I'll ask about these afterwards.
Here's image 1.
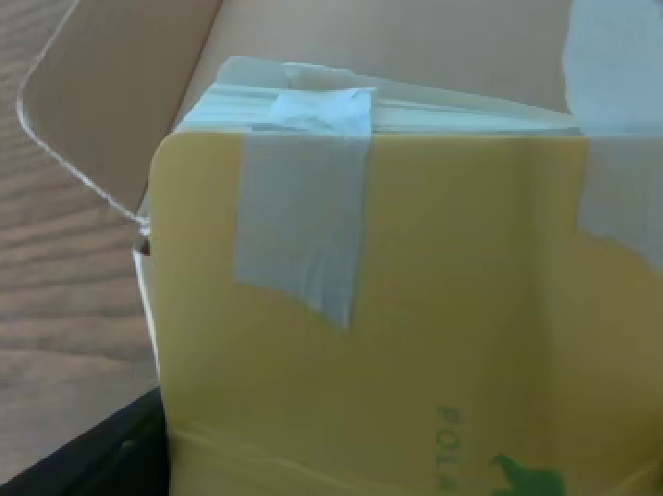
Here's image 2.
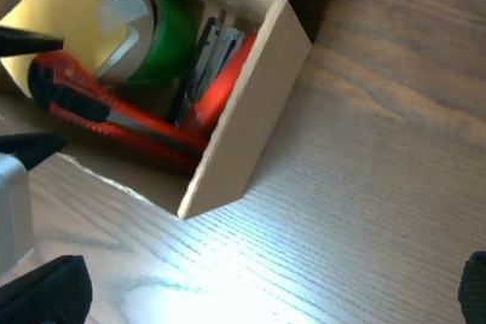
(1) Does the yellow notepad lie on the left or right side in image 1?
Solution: right
